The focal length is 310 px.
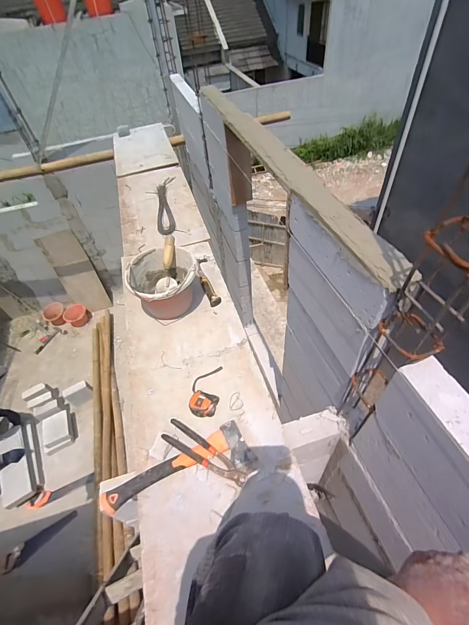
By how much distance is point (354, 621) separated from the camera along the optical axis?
28.8 cm

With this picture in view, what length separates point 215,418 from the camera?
2.679 ft

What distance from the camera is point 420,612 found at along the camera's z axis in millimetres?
299

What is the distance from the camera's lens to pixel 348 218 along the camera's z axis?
2.197 feet

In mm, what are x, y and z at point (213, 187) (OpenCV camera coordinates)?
(-131, -763, 1856)

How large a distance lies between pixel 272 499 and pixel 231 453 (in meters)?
0.132

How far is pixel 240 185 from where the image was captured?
4.700 feet

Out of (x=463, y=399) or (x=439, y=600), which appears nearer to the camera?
(x=439, y=600)

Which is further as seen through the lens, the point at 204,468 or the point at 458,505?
the point at 204,468

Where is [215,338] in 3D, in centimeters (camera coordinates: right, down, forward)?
(-6.3, 8.4, 99.6)

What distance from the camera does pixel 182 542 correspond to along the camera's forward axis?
0.637 m

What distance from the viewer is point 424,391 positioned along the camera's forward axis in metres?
0.524

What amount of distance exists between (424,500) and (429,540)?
3.45 inches

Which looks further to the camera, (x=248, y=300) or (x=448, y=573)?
(x=248, y=300)

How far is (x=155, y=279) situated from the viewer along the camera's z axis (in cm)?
112.5

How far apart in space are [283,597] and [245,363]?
61.9 centimetres

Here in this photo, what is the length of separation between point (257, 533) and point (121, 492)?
458 mm

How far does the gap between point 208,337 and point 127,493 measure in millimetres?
479

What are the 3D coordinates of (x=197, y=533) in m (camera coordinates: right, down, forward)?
(-0.079, 0.469, 0.649)

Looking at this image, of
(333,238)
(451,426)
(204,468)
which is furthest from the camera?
(204,468)

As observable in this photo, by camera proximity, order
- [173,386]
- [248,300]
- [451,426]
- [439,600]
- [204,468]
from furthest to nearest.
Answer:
[248,300], [173,386], [204,468], [451,426], [439,600]

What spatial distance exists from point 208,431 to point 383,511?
1.610ft

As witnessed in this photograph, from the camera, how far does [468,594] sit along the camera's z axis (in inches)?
12.38
